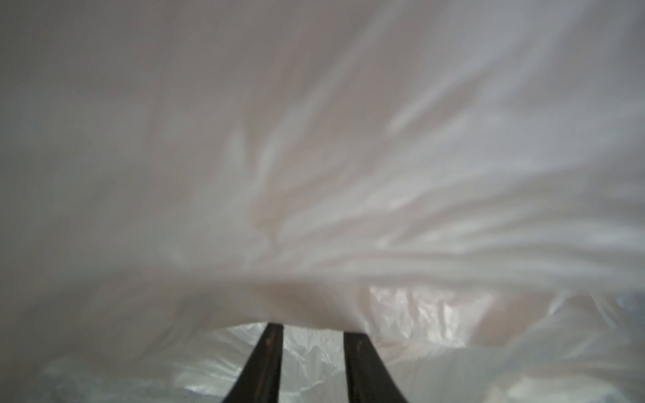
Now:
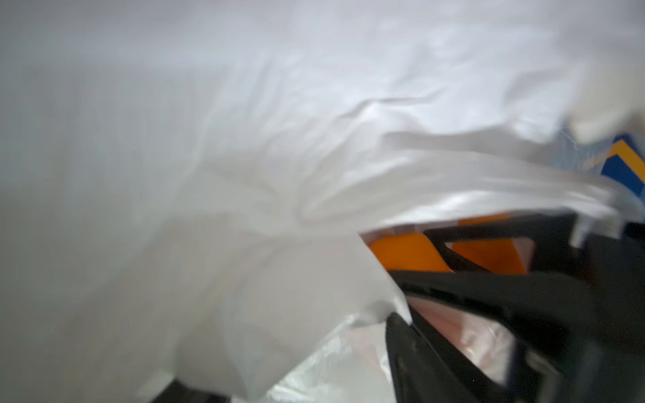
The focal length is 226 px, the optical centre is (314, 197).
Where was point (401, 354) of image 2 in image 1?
on the gripper
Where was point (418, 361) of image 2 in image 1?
on the gripper
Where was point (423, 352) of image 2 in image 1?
on the gripper
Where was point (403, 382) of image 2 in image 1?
on the gripper
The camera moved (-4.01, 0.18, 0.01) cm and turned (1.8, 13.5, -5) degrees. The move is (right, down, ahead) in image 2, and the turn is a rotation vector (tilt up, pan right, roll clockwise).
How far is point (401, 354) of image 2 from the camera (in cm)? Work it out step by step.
In image 1: it moves with the camera, so can't triangulate
Estimated depth ≈ 8.0 cm
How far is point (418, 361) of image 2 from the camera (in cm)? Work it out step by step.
In image 1: it moves with the camera, so can't triangulate
Estimated depth ≈ 6.8 cm
